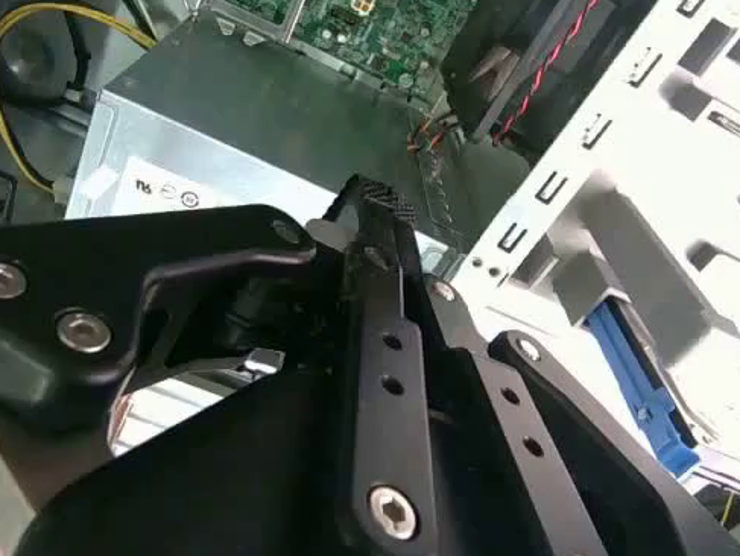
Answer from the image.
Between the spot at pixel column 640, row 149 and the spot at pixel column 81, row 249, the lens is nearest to the spot at pixel column 81, row 249.
